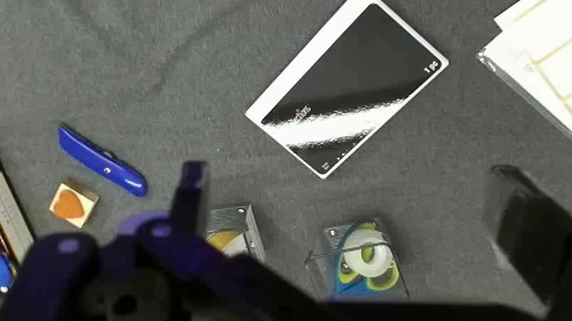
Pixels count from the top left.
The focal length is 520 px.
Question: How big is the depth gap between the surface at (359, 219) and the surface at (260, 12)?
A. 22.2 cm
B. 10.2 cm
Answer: B. 10.2 cm

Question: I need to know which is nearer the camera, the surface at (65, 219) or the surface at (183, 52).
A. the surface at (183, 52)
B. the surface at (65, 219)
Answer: A. the surface at (183, 52)

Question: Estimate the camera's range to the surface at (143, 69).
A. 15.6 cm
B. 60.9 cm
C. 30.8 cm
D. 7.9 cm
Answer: B. 60.9 cm

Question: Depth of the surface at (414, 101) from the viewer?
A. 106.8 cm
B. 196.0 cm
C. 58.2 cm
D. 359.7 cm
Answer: C. 58.2 cm

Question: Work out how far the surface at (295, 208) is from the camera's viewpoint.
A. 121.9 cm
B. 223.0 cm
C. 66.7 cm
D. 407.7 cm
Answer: C. 66.7 cm

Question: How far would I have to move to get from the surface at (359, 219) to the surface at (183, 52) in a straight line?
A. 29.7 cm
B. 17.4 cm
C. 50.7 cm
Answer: A. 29.7 cm

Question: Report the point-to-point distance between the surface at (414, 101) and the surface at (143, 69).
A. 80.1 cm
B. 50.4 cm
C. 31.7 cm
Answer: C. 31.7 cm

